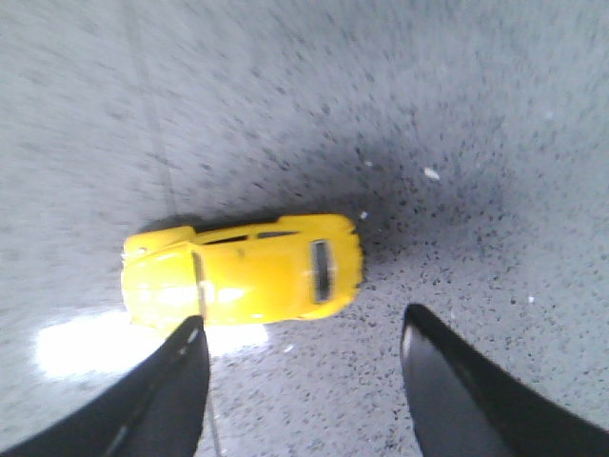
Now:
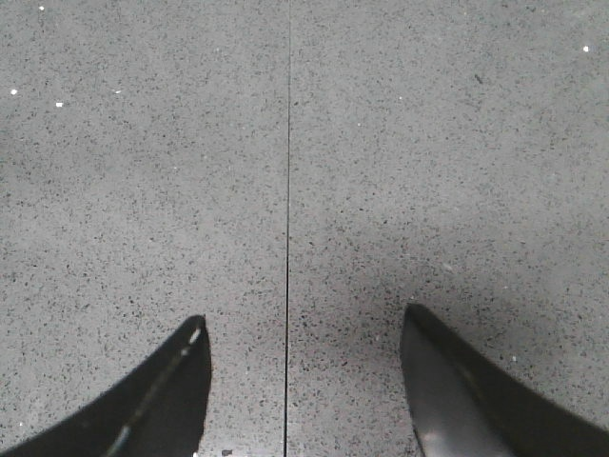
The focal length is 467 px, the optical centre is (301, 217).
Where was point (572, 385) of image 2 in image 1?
[608, 320]
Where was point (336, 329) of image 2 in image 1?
hidden
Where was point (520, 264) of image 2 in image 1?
[542, 153]
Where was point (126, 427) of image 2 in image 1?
on the gripper
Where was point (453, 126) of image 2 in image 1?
out of view
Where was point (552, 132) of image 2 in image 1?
out of view
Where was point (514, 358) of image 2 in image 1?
[531, 298]
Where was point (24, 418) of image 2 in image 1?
out of view
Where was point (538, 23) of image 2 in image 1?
out of view
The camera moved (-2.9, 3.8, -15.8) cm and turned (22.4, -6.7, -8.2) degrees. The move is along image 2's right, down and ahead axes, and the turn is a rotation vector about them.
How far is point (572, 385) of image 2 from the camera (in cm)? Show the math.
Same point in image 1: (608, 320)
Lens distortion: small
With the camera's turn undone = (608, 320) rotated by (-22.4, 6.7, 8.2) degrees = (738, 635)
Shift in y = 635 - 385 = 250 px
Pixels from centre = 635 - 217 = 418 px
Depth = (focal length × move down - pixels from centre × move ahead) / shift = (467 × 3.8 - 418 × (-15.8)) / 250 = (1774.6 - (-6604.4)) / 250 = 8379 / 250 = 33.5 cm
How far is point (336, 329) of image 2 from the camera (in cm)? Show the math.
Same point in image 1: hidden, so can't triangulate
Depth ≈ 35.1 cm
